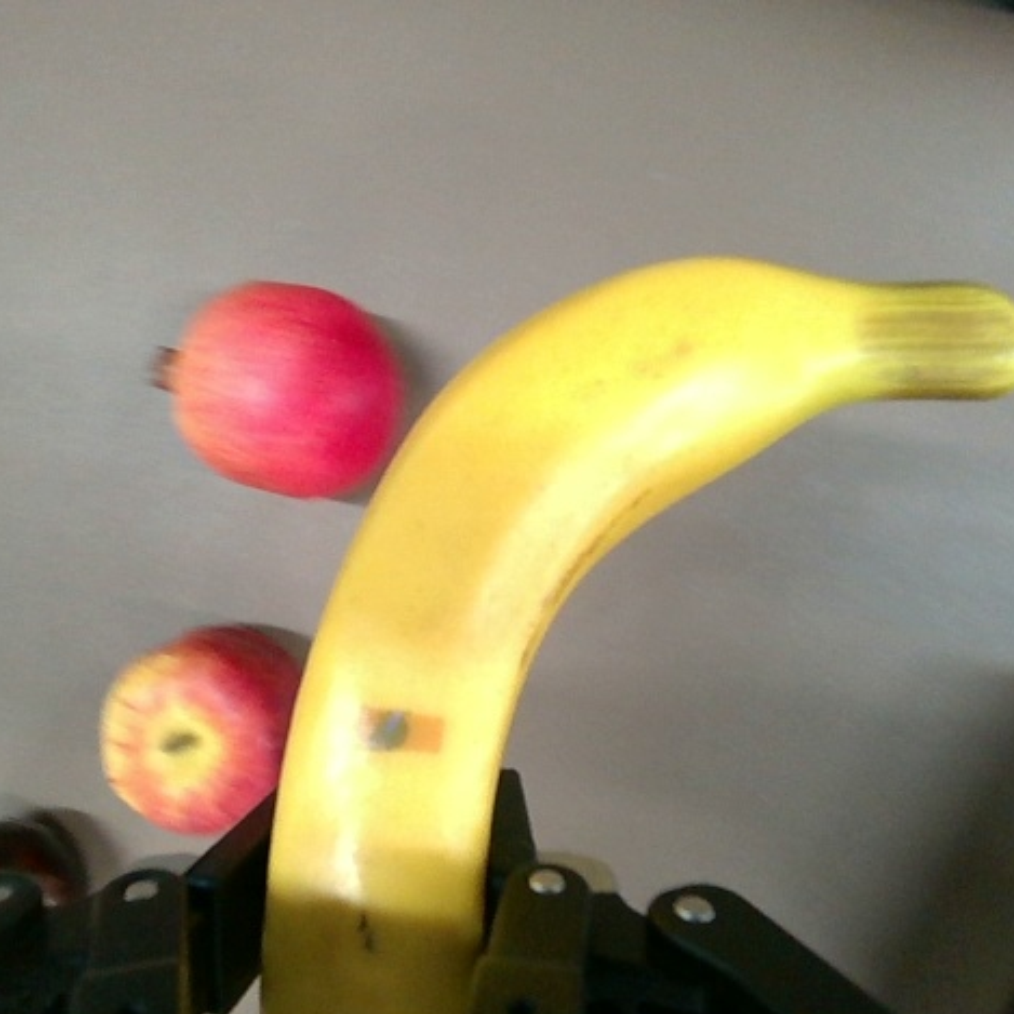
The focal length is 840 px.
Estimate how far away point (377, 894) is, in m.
0.12
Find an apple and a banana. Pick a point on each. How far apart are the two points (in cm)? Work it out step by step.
Apple: at (195, 714), depth ≈ 28.1 cm
Banana: at (666, 372), depth ≈ 12.0 cm
Gap in the image plane ≈ 14.4 cm
Depth gap = 28.1 - 12.0 = 16.1 cm
Distance = √(gap in the image plane² + depth gap²) = √(14.4² + 16.1²) = 21.6 cm
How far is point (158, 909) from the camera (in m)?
0.11
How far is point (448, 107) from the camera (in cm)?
32.2
